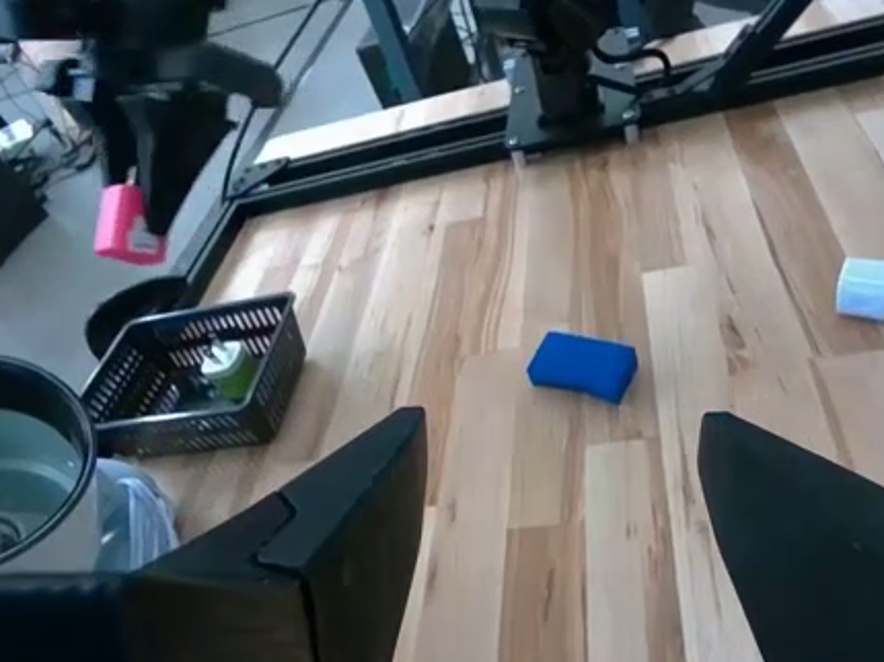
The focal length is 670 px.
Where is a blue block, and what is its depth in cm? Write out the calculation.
Location: (578, 362)
Edges: (535, 354), (631, 376)
Span in the image = √((631 - 535)² + (376 - 354)²) = 98 px
Real span ≈ 6.3 cm
Depth = focal length · real span / span in the image = 670 · 6.3 / 98 = 43.1 cm
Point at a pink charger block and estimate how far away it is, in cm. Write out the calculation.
Location: (126, 241)
Edges: (130, 184), (130, 262)
Span in the image = 262 - 184 = 78 px
Real span ≈ 4.5 cm
Depth = focal length · real span / span in the image = 670 · 4.5 / 78 = 38.7 cm
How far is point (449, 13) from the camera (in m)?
2.058
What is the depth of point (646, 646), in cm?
30.1
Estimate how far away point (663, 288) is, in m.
0.460
